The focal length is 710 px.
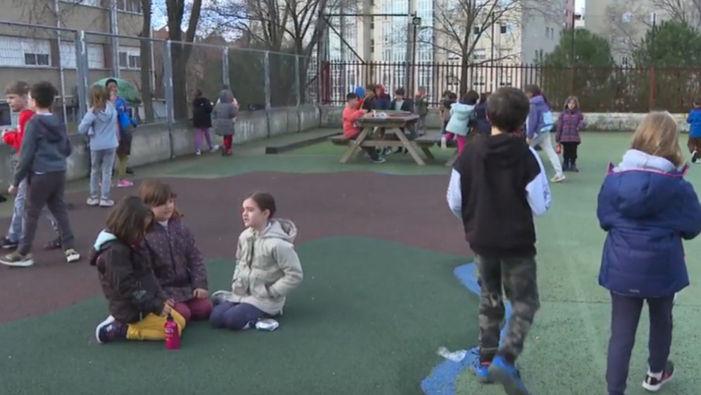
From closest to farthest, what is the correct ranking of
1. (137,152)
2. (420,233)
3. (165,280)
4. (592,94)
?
(165,280) → (420,233) → (137,152) → (592,94)

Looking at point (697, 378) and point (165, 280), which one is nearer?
point (697, 378)

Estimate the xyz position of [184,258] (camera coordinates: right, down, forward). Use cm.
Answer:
(-112, 41, 481)

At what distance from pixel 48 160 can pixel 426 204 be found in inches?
192

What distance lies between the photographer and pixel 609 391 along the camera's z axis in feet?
11.6

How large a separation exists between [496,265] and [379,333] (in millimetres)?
1198

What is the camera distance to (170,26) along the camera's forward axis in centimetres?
1900

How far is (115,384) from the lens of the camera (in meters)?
3.87

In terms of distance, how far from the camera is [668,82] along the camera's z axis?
2321 cm

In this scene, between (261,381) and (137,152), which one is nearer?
(261,381)

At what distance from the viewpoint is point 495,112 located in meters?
3.58

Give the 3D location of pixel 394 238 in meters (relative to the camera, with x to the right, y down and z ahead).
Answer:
(0.46, 0.42, 7.43)

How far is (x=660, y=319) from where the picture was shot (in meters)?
3.54

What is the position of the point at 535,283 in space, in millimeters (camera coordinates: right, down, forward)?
(961, 450, 3698)

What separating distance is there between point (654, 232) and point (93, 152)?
24.7ft

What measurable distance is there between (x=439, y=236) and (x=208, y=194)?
13.2 ft

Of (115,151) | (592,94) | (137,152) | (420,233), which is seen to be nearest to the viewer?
(420,233)

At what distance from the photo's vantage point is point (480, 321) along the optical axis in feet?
12.8

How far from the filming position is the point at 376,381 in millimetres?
3920

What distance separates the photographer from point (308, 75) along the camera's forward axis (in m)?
23.8

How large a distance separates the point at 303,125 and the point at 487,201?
18.8m

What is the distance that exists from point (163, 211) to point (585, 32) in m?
37.4

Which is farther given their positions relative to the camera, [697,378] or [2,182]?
[2,182]
